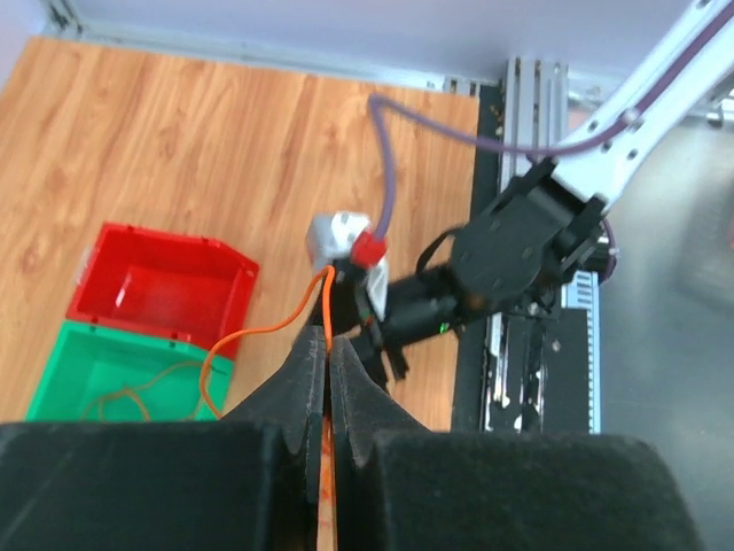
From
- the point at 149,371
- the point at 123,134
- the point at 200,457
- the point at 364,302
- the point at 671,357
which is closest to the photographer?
the point at 200,457

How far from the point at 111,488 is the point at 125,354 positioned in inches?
23.28

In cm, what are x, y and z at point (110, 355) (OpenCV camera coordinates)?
(-30.0, 9.3, 55.4)

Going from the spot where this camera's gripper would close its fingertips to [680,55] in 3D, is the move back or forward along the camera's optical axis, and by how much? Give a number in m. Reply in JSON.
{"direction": "forward", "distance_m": 0.190}

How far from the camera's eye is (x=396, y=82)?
30.80 inches

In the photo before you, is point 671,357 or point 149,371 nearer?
point 149,371

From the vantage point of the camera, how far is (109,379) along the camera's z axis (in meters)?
0.55

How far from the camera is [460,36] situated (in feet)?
2.47

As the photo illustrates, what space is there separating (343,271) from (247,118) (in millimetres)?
456

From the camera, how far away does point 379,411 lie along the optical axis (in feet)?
0.28

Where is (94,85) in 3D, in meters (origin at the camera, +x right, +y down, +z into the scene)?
(-0.407, -0.284, 0.709)

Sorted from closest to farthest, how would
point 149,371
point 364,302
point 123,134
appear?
point 364,302 → point 149,371 → point 123,134

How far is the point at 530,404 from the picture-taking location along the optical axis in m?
0.58

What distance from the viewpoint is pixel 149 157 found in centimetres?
67.0

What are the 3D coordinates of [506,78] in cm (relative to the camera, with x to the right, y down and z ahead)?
(21.2, -30.2, 77.7)

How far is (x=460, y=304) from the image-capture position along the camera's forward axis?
382mm

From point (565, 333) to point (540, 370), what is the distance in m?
0.06

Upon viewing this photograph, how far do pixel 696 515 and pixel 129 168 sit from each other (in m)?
0.80

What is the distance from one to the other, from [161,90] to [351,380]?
744mm

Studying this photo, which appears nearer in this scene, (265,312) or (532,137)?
(265,312)

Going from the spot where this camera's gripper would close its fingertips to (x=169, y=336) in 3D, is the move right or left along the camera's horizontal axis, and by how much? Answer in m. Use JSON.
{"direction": "left", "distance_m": 0.195}

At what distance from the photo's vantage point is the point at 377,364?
1.216ft

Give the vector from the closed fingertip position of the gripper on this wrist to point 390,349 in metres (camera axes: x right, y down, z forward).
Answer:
(0.030, 0.039, 0.251)

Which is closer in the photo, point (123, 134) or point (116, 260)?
point (116, 260)

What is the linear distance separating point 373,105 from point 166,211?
1.087 feet

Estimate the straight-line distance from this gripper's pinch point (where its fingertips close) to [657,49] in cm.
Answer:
33.5

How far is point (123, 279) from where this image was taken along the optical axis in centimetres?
59.5
